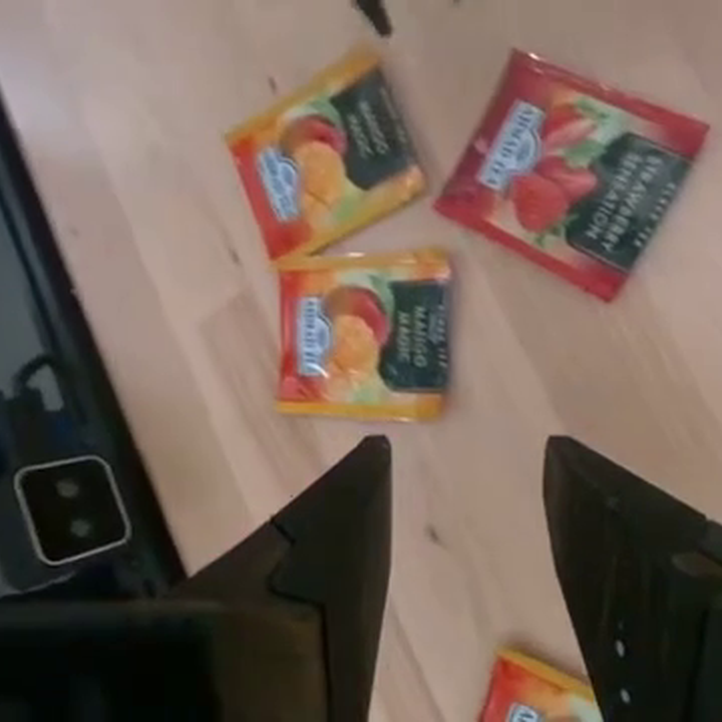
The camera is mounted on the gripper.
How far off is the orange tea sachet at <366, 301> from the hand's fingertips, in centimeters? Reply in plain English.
The orange tea sachet at <366, 301> is 15.7 centimetres away.
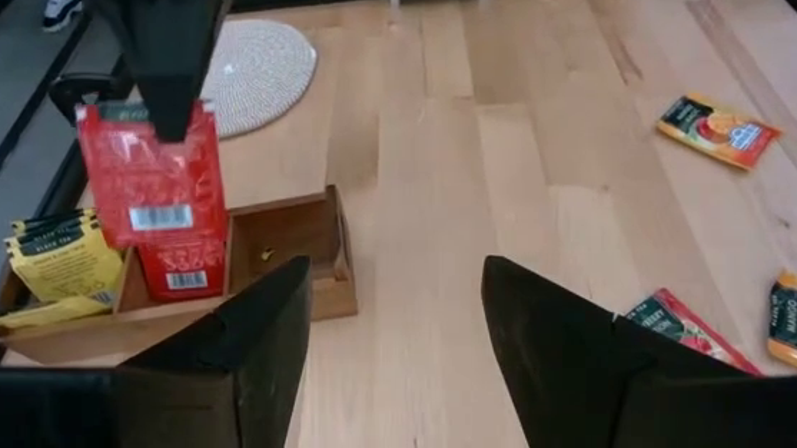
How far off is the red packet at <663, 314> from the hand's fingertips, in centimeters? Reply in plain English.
The red packet at <663, 314> is 27.8 centimetres away.
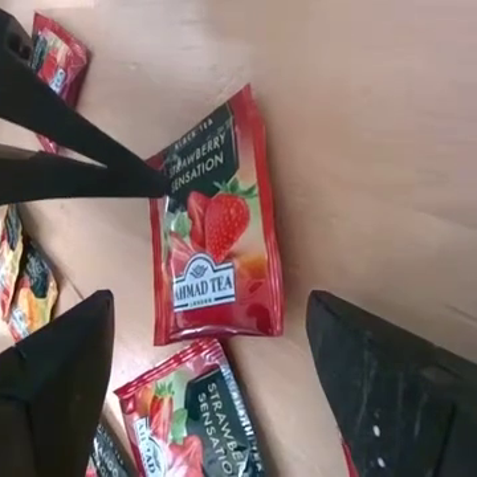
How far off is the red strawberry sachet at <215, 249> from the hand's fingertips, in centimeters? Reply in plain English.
The red strawberry sachet at <215, 249> is 3.7 centimetres away.
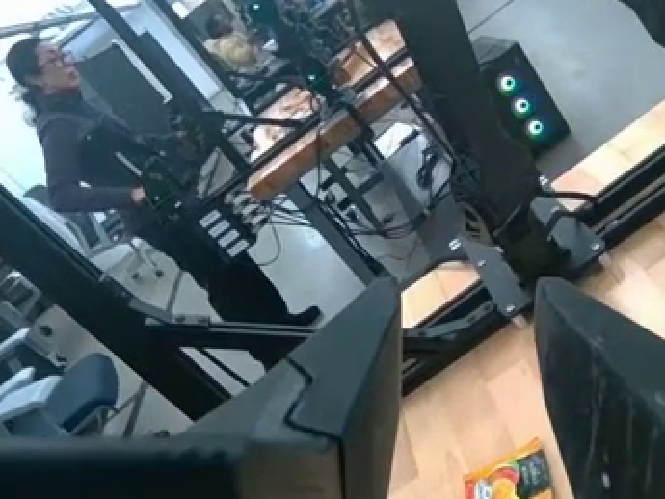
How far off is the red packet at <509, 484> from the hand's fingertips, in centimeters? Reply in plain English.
The red packet at <509, 484> is 44.3 centimetres away.
